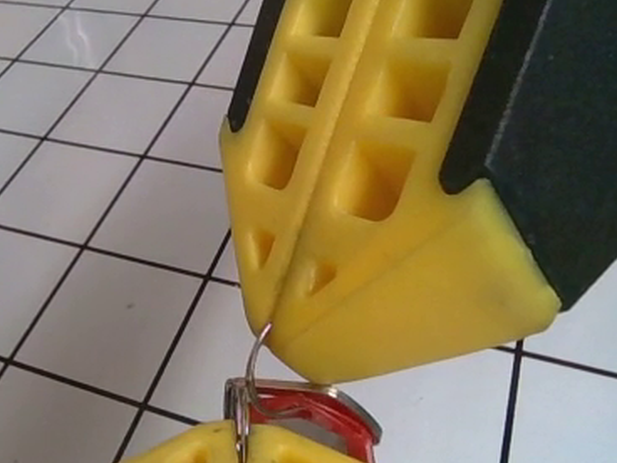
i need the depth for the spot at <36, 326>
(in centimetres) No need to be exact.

Roughly 43 centimetres from the viewpoint.

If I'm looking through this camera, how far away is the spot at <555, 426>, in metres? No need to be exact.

0.38 metres, roughly.

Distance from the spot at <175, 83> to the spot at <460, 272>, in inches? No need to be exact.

Looks like 22 inches.

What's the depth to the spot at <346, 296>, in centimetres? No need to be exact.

Depth: 9 centimetres.

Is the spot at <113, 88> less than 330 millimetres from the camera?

no

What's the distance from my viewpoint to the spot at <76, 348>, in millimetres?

Depth: 417 millimetres.

